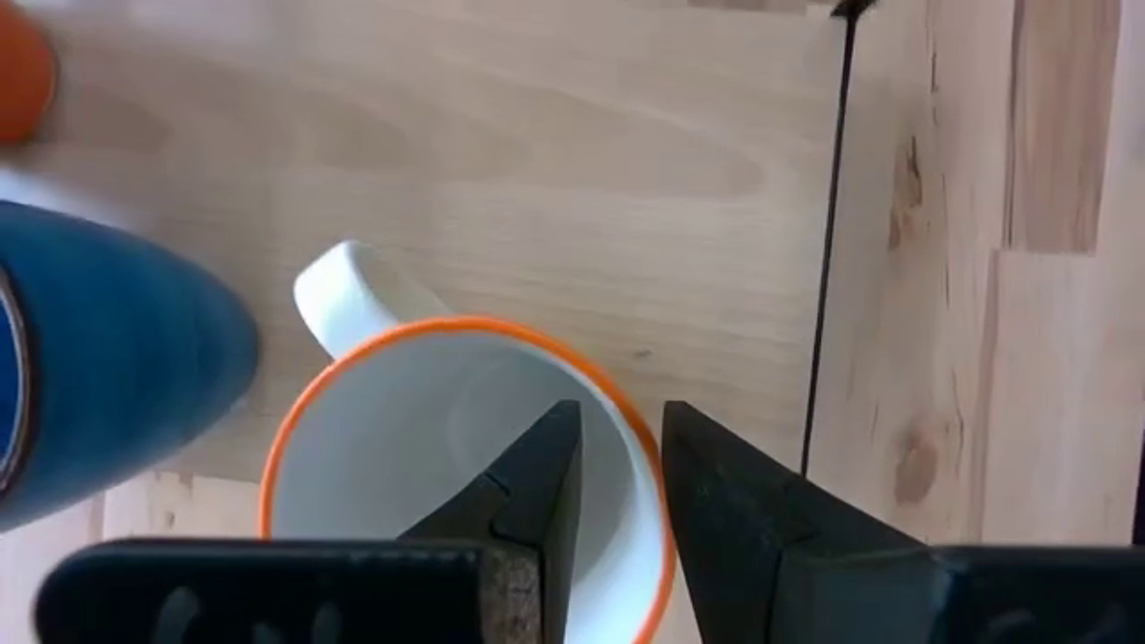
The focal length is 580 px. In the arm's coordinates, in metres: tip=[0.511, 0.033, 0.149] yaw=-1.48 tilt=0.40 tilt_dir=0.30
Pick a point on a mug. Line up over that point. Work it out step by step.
Mug: pixel (129, 338)
Going straight down, the gripper lands at: (630, 389)
Error right in the image ~ -0.131 m
Error up in the image ~ 0.018 m
Image right, in the arm's axes = (cos(yaw), sin(yaw)) = (cos(-1.48), sin(-1.48)) = (0.091, -0.996)
Image up, in the arm's axes = (-sin(yaw), cos(yaw)) = (0.996, 0.091)
Move = error right * image right + error up * image up = -0.131 * (0.091, -0.996) + 0.018 * (0.996, 0.091) = (0.006, 0.132) m
Goal = tip + move = (0.511, 0.033) + (0.006, 0.132) = (0.517, 0.165) m
Distance to move = sqrt(0.006**2 + 0.132**2) = 0.132 m
Lined up already (within 0.02 m)? 0.132 >= 0.02, so no
